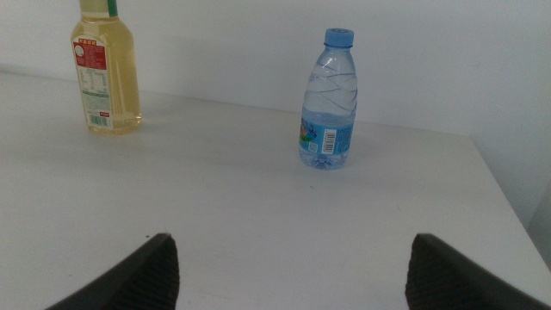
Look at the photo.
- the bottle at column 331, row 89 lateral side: Right.
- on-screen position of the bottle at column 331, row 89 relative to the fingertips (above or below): Above.
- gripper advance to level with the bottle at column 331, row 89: 13.6 in.
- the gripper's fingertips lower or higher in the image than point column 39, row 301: Higher.
